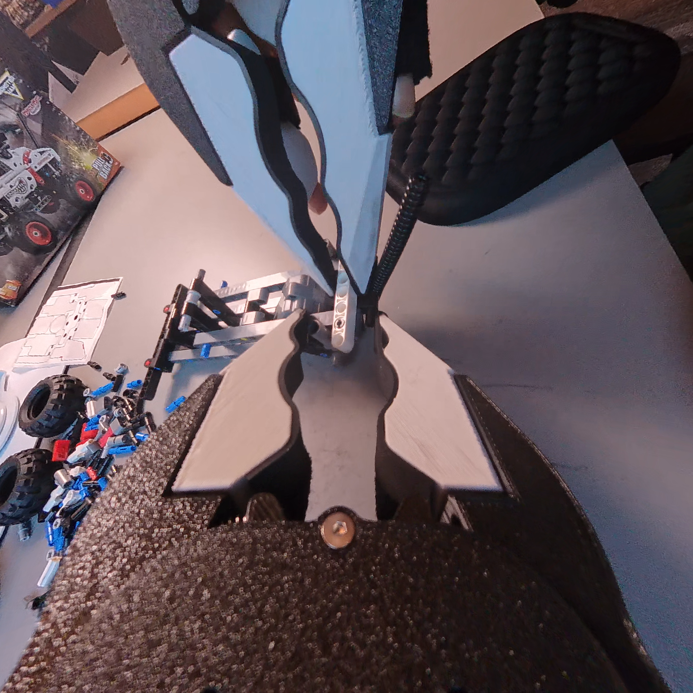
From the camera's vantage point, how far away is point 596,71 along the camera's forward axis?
0.18 m

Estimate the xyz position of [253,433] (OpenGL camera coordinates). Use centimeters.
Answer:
(-2.4, -2.2, -7.5)

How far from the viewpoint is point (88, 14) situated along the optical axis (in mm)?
614

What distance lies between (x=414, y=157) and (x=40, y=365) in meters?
0.42

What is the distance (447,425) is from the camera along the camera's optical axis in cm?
7.8

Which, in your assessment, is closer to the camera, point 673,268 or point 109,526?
point 109,526

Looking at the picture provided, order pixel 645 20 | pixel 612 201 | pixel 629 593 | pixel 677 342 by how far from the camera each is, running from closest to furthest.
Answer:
pixel 629 593, pixel 677 342, pixel 612 201, pixel 645 20

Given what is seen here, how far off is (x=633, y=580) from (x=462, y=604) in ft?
0.41

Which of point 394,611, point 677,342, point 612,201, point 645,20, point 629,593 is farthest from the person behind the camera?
point 645,20

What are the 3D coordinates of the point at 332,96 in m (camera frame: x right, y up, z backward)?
(-0.004, 0.078, -0.091)

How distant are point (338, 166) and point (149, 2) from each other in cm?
7.1

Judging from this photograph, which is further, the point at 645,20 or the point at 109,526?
the point at 645,20

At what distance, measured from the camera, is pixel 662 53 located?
0.17 metres

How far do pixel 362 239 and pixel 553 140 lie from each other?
0.15m

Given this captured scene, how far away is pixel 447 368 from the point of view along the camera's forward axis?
98 mm

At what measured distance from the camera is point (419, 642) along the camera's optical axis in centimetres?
4.0

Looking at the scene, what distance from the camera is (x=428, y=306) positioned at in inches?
7.32

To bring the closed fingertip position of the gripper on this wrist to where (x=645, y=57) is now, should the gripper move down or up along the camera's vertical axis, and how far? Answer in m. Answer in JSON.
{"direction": "up", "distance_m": 0.160}

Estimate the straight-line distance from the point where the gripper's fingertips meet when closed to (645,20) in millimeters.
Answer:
1844

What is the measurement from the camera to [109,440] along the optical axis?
233 millimetres

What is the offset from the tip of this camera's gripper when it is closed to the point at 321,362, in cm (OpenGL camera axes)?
(-1.7, -2.6, -4.5)

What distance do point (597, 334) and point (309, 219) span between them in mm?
153

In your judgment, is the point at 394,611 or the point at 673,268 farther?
the point at 673,268

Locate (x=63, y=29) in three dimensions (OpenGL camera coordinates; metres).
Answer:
(-1.981, 2.224, -2.037)

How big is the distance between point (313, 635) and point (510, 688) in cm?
2.6

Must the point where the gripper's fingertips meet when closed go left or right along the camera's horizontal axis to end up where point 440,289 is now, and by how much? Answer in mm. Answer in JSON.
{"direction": "right", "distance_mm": 61}

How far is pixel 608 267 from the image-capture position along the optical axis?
0.513 ft
